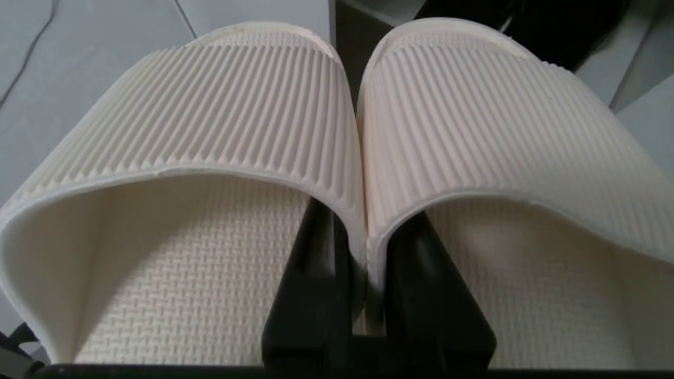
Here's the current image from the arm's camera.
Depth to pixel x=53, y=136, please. 35.3 in
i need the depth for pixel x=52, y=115 36.4 in
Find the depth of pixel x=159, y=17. 39.3 in
